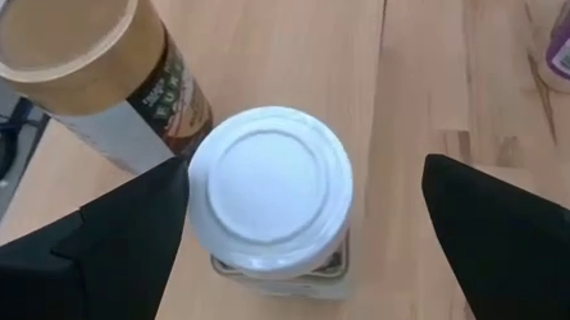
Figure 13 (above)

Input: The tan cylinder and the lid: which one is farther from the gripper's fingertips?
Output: The tan cylinder.
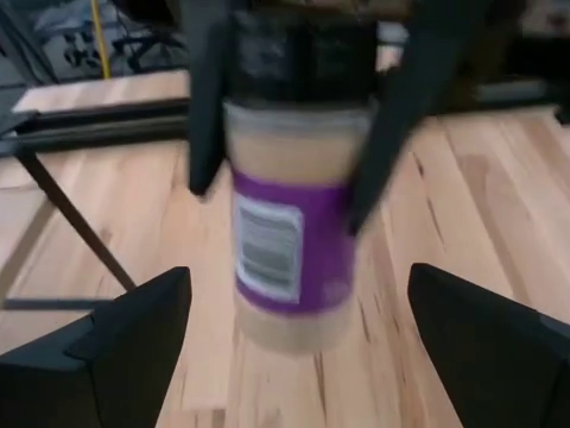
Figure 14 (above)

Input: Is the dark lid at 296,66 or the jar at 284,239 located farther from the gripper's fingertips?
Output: The dark lid.
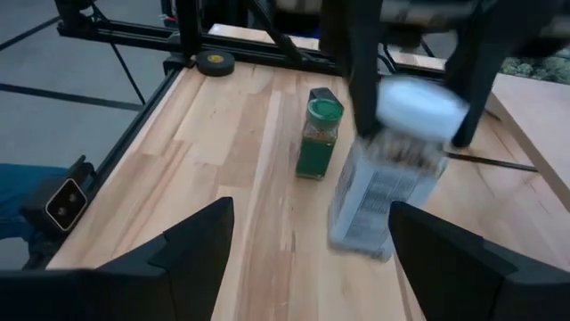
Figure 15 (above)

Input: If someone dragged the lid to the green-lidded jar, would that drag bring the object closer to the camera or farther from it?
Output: Farther.
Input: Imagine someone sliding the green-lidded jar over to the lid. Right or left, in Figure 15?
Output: Right.
